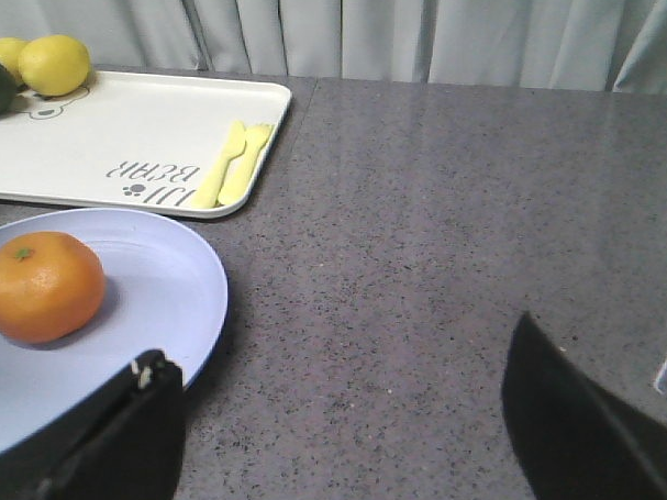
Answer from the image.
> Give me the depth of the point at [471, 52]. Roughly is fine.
66 cm
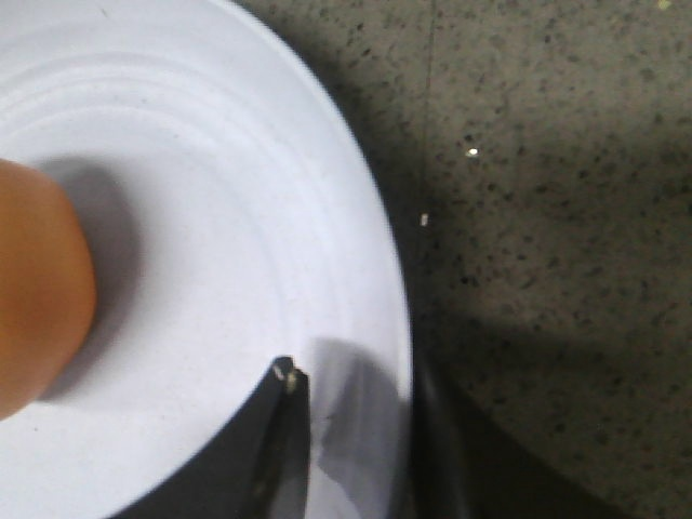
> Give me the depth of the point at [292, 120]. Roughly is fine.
13 cm
